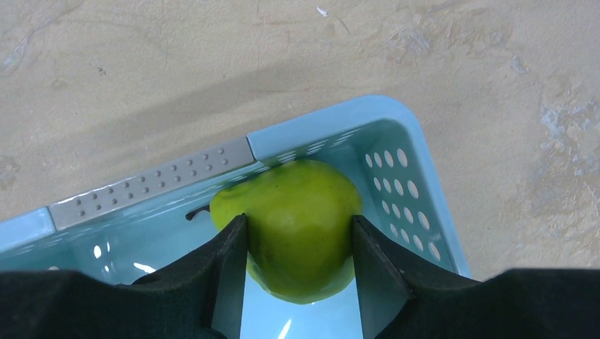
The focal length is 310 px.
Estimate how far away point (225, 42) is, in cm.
19.8
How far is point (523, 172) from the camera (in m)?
0.212
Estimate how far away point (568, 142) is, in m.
0.213
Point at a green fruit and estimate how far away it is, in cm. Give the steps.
Pixel: (298, 201)
Edge pixels: (270, 170), (324, 298)
Size in the image = sqrt((324 - 270)^2 + (298 - 170)^2) = 139 px
True size ≈ 6.1 cm
Depth = focal length * true size / size in the image = 310 * 6.1 / 139 = 13.6 cm
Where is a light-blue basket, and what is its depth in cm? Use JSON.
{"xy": [115, 232], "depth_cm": 19.4}
